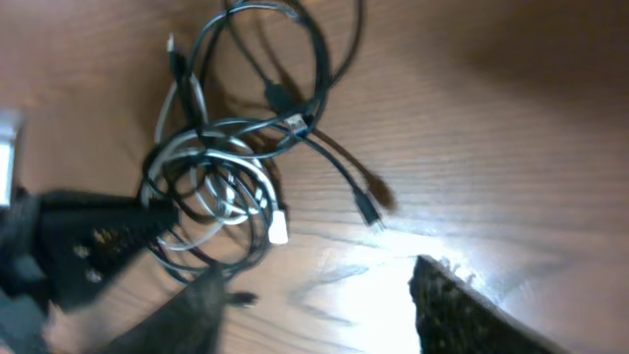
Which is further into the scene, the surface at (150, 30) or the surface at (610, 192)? The more distant is the surface at (150, 30).
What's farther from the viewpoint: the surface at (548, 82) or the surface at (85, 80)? The surface at (85, 80) is deeper.
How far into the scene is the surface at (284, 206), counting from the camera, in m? About 0.257 metres.
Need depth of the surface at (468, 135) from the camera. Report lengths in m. The surface at (468, 135) sits about 0.188 metres away.
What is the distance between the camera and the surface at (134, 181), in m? The camera is 0.350 metres from the surface at (134, 181).
